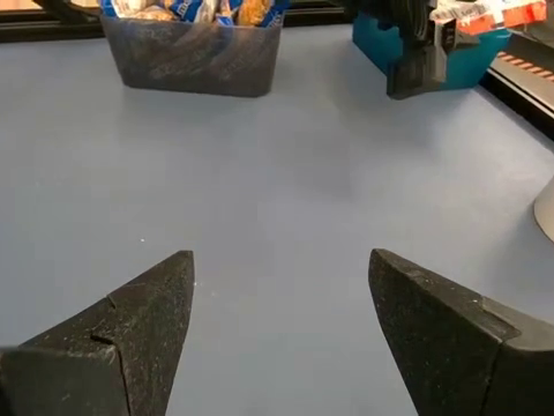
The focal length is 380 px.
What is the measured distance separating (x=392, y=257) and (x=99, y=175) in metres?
0.289

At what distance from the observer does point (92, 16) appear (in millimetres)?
500

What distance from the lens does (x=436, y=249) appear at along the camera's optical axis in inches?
11.68

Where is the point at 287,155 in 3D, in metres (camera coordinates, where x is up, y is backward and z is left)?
(0.050, -0.362, -0.010)

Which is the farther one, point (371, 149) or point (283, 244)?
point (371, 149)

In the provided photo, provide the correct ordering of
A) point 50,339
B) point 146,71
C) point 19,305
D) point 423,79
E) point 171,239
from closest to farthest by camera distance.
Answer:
1. point 50,339
2. point 19,305
3. point 171,239
4. point 423,79
5. point 146,71

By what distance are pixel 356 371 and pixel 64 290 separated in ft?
0.633

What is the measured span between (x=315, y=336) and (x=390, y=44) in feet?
1.226

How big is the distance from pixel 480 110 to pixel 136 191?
39.3 centimetres

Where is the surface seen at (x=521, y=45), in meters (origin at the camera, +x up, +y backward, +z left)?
(1.138, -2.729, -1.711)

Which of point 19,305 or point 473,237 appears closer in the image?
point 19,305

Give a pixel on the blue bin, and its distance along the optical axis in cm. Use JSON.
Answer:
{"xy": [461, 60], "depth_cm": 44.6}

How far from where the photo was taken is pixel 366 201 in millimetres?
326

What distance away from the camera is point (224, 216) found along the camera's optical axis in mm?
300

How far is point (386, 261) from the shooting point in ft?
0.331

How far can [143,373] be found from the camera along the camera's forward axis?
0.217ft

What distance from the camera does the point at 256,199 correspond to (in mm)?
316

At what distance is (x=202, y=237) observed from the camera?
28.3 centimetres
